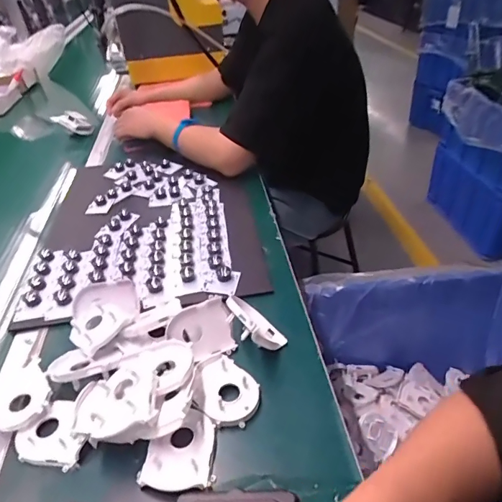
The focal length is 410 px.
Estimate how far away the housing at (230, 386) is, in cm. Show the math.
Endpoints: (223, 354), (223, 427)
Real size ≈ 8.1 cm
Apparent size = 427 - 354 = 73 px
Distance = focal length * real size / apparent size = 410 * 8.1 / 73 = 45.5 cm
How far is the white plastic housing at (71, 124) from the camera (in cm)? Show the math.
Endpoints: (53, 116), (87, 135)
Real size ≈ 10.5 cm
Apparent size = sqrt((87 - 53)^2 + (135 - 116)^2) = 39 px
Distance = focal length * real size / apparent size = 410 * 10.5 / 39 = 110.4 cm
